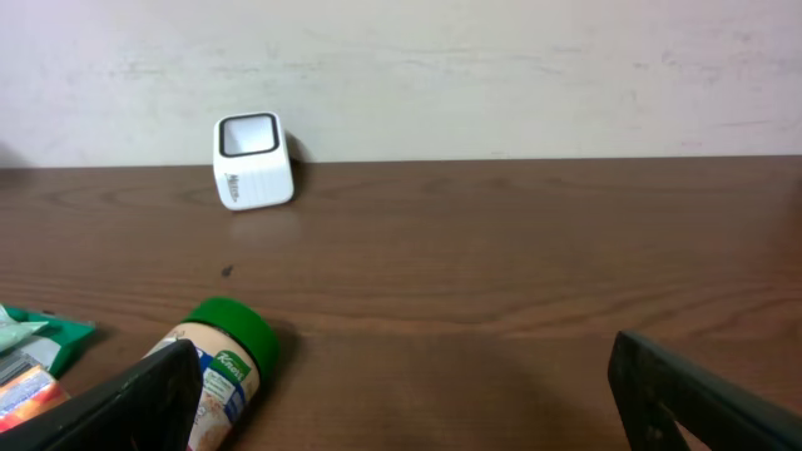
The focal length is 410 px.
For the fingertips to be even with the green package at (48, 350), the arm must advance 15.8 cm.
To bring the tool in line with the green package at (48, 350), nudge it left.
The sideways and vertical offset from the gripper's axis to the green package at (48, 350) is 25.9 cm left and 13.7 cm down.
